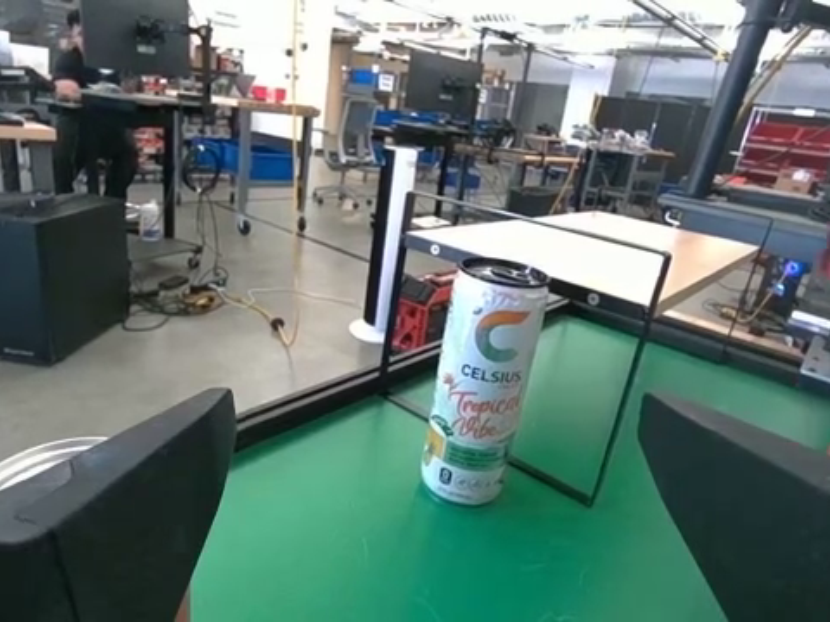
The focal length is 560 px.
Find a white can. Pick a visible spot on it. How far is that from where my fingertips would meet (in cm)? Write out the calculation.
Where the fingertips would meet: at (440, 414), depth ≈ 11.0 cm
White can: at (500, 291), depth ≈ 31.3 cm
Forward = object depth - fingertip depth = 31.3 - 11.0 = 20.3 cm
Right of the fingertips ≈ 5.2 cm
Down from the fingertips ≈ -3.3 cm
Distance = √(forward² + right² + down²) = √(20.3² + 5.2² + (-3.3)²) = 21.2 cm
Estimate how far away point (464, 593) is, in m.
0.30
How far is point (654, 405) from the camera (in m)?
0.10
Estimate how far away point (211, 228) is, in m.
3.68
